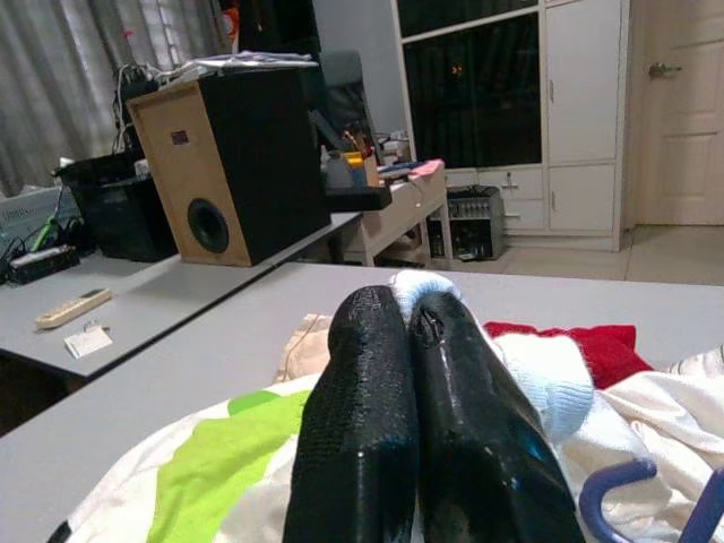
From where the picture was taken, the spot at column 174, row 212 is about 0.93 m away.
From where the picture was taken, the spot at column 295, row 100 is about 0.94 m away.
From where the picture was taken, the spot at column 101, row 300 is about 0.83 m away.
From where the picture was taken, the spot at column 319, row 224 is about 1.03 m away.
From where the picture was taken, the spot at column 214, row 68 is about 0.81 m away.
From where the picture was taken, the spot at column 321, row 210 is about 1.03 m away.
